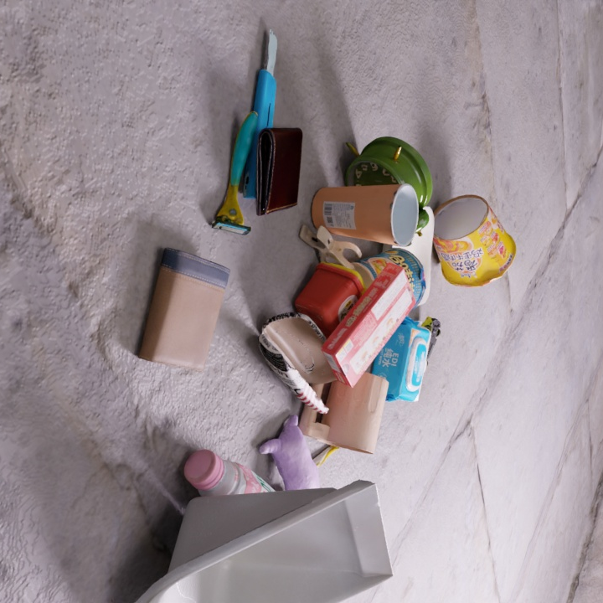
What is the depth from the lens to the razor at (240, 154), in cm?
83.2
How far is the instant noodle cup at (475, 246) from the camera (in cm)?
132.7
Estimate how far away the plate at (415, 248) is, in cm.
121.2
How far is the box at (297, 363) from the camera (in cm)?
95.8
